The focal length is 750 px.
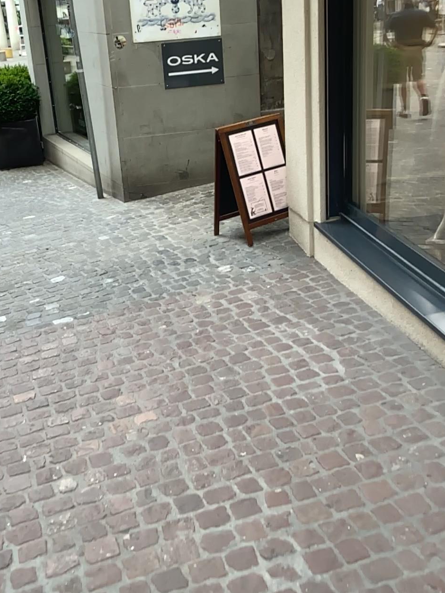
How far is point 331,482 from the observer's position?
262cm

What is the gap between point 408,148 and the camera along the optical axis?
14.9ft

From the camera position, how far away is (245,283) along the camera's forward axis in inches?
183

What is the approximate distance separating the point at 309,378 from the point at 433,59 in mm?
2177

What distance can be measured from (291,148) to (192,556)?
3007mm

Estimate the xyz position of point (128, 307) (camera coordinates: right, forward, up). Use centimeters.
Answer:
(-55, 443, -7)

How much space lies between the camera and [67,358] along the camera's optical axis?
12.7 ft

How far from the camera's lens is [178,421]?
10.2ft

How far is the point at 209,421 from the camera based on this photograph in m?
3.09

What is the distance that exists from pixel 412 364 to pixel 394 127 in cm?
174

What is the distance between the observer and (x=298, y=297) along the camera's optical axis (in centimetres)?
432

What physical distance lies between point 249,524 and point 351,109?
9.23 feet

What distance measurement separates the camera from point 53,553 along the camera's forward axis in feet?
7.90

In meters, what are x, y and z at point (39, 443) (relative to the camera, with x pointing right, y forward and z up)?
(-0.74, 3.07, -0.59)

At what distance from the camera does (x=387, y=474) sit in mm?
2616

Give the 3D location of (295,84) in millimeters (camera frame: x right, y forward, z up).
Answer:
(444, 4521, 1289)

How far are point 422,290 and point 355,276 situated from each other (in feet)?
2.13
